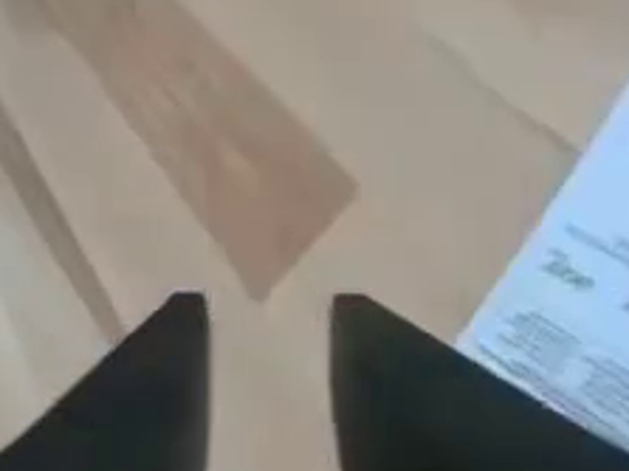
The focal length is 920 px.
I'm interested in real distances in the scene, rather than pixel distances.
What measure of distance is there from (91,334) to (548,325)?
168 millimetres

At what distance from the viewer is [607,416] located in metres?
0.189

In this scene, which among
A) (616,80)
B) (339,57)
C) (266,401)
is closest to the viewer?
(616,80)

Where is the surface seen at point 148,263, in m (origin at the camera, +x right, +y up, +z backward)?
(-0.057, -0.009, -0.308)

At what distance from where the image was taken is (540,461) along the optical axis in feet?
0.229

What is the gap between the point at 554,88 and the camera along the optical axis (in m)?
0.241

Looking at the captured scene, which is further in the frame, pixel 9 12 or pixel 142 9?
pixel 9 12

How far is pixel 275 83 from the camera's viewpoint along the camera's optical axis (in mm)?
301

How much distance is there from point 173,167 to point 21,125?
0.354 feet

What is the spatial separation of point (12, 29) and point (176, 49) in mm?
125

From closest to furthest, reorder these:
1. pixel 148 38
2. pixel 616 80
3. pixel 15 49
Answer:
pixel 616 80 → pixel 148 38 → pixel 15 49

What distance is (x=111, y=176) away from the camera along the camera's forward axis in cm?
33.5

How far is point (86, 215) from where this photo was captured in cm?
33.7

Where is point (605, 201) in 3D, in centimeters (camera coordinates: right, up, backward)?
(6.0, 0.8, -20.3)

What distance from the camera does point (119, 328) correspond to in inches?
12.02

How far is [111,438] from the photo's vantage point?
0.069m

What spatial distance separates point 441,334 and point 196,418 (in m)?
0.162

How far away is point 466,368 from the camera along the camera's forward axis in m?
0.087

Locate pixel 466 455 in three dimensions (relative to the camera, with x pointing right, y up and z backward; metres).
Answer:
(0.011, -0.016, -0.071)

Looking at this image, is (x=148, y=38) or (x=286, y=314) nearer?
(x=286, y=314)

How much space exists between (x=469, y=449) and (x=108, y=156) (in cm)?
28.7

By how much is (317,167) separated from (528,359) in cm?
10.0

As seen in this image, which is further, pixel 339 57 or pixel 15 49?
pixel 15 49
